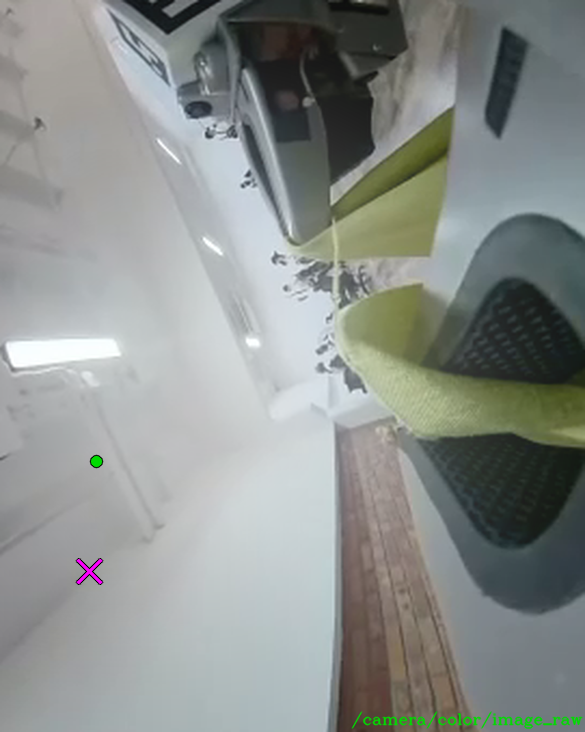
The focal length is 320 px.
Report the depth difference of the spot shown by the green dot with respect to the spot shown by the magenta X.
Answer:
69 centimetres
